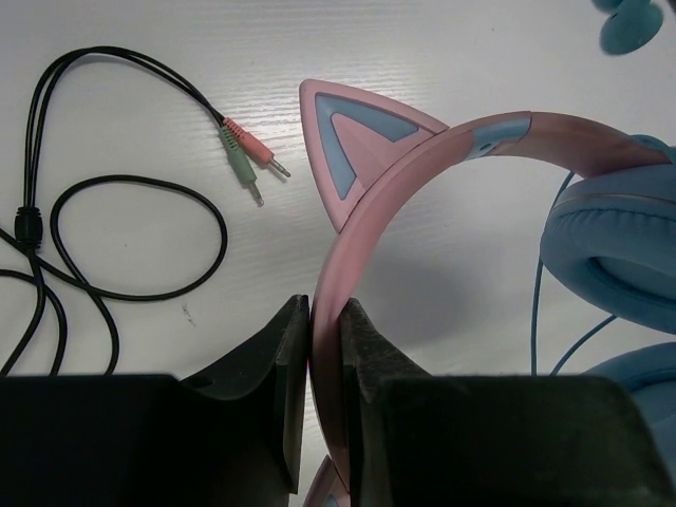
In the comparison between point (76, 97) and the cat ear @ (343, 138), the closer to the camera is the cat ear @ (343, 138).
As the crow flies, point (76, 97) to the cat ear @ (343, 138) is 6 inches.
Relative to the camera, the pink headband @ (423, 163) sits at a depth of 5 inches.
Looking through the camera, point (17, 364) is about 8 inches away.
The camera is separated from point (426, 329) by 11 inches.
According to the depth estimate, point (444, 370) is 11 inches from the camera.
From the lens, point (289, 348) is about 4 inches away.
